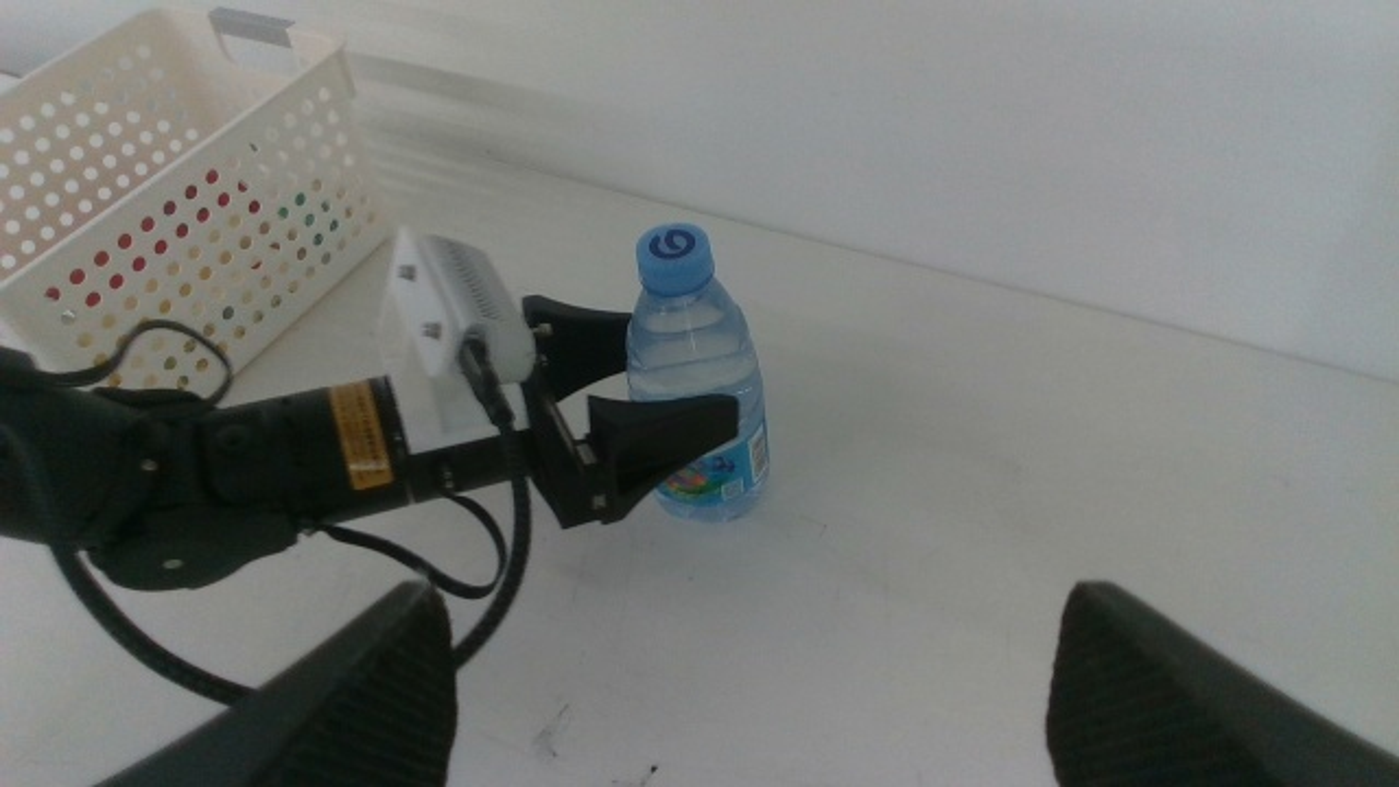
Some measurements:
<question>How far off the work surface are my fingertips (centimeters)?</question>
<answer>31.2</answer>
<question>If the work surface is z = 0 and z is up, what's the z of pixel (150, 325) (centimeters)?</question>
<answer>7.9</answer>
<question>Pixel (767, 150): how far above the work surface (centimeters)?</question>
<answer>5.9</answer>
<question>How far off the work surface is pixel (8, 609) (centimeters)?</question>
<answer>0.0</answer>
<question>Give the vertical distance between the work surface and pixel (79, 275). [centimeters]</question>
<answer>12.6</answer>
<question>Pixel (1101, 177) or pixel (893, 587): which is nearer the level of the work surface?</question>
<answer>pixel (893, 587)</answer>
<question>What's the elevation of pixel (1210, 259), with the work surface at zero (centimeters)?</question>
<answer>5.6</answer>
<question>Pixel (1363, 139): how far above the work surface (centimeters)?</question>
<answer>14.5</answer>
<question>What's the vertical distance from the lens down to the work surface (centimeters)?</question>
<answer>42.0</answer>
